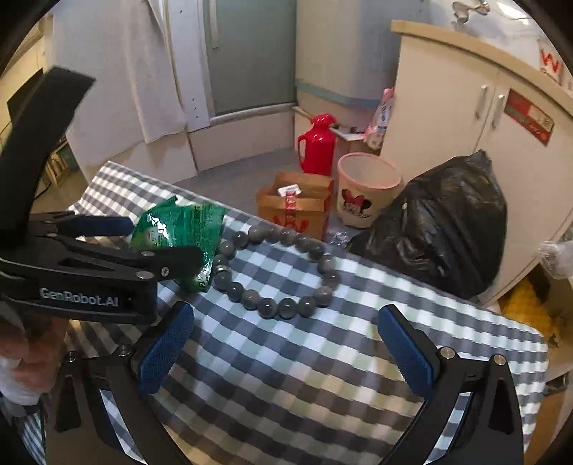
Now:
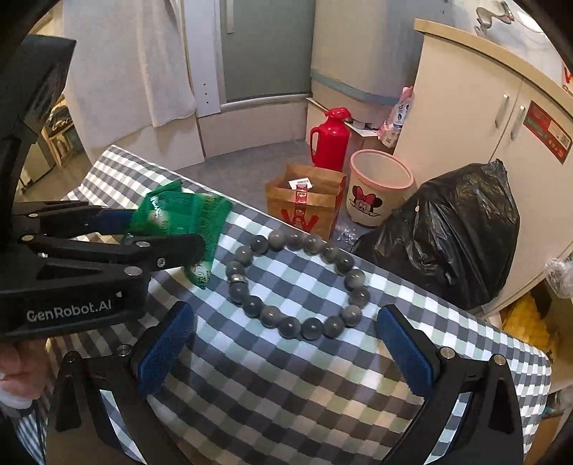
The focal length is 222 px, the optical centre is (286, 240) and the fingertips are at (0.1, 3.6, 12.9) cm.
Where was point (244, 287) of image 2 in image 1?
[228, 276]
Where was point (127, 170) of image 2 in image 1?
[123, 183]
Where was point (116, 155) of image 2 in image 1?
[113, 170]
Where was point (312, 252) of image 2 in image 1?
[288, 243]
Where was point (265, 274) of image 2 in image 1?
[247, 265]
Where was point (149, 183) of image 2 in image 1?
[144, 193]
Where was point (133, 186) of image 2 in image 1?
[129, 196]
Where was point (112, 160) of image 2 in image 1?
[109, 174]
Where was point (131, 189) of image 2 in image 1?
[128, 199]
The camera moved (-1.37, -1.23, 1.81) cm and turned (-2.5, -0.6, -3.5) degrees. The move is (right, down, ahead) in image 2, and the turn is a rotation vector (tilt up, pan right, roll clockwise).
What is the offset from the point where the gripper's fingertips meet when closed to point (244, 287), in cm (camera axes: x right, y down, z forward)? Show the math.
In image 1: (228, 276)
Lens distortion: small
With the camera's turn undone = (228, 276) rotated by (2.5, 0.6, 3.5) degrees = (229, 263)
Shift in y = 263 − 287 = -24 px
Pixels from centre = 263 − 240 = 23 px
Depth = (focal length × move down − pixels from centre × move ahead) / shift = (222 × (-1.23) − 23 × 1.81) / (-24) = (-273.06 − 41.63) / (-24) = -314.69 / (-24) = 13.1 cm
Right of the camera = (x − centre x) × depth / focal length = (244 − 286) × 13.1 / 222 = -2.5 cm
Down from the camera = (y − centre y) × depth / focal length = (287 − 240) × 13.1 / 222 = 2.8 cm
From the fingertips = (right, down, depth) − fingertips = (-2.5, 2.8, 13.1) − (0.1, 3.6, 12.9) = (-2.6, -0.8, 0.2) cm
Between the fingers? maybe
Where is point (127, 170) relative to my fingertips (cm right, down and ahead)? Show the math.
In image 1: (123, 183)
Lens distortion: too large to triangulate
Depth ≈ 18.5 cm
Right of the camera ≈ -17.2 cm
Down from the camera ≈ -7.6 cm
From the fingertips = (right, down, depth) − fingertips = (-17.2, -7.6, 18.5) − (0.1, 3.6, 12.9) = (-17.3, -11.2, 5.6) cm
Between the fingers? no
